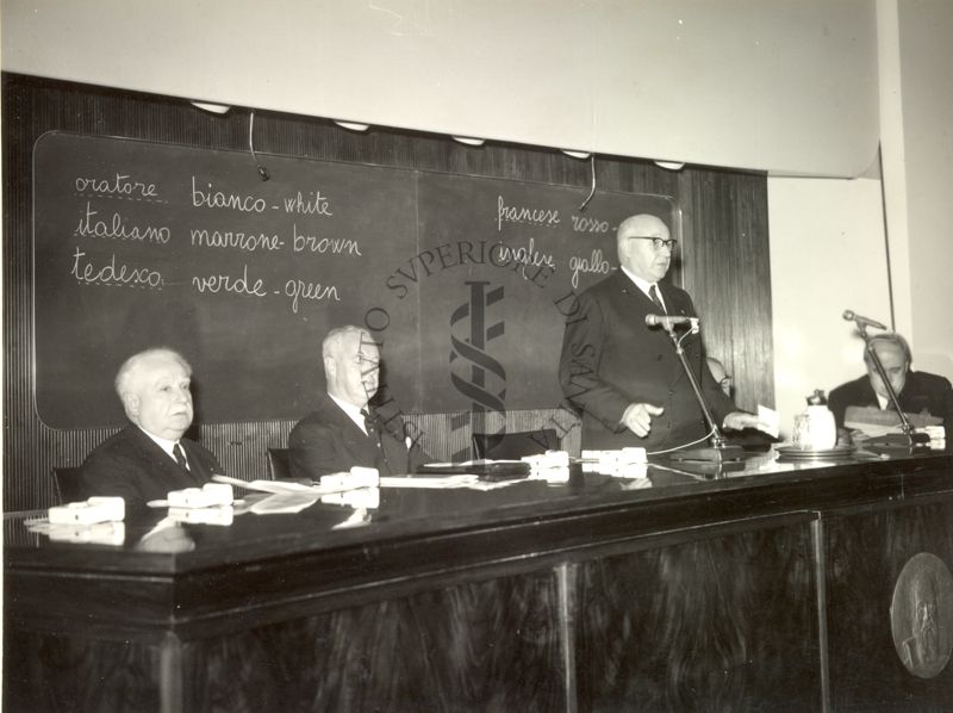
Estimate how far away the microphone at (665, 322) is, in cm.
279.3
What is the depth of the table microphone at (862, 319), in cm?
319.3
